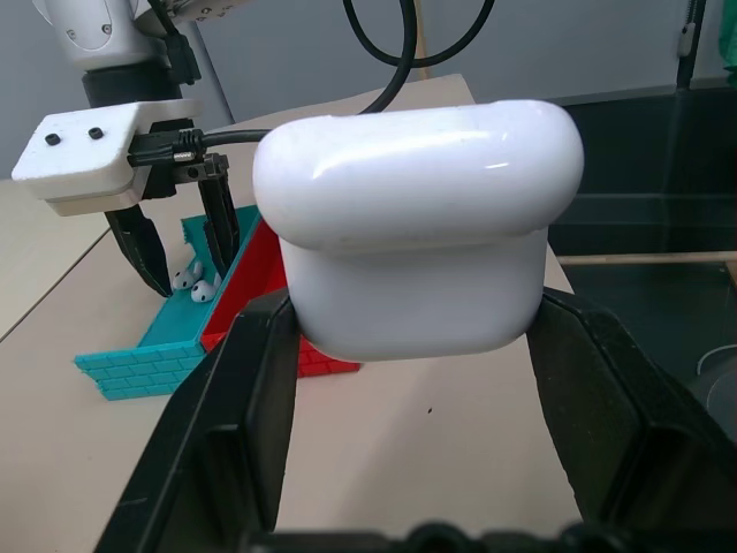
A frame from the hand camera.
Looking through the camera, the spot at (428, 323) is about 3.4in away.
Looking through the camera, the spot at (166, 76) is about 9.3in away.
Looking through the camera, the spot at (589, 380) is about 2.7in away.
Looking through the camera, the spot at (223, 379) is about 2.6in away.
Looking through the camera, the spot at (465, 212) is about 2.6in away.
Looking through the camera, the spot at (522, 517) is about 5.6in away.
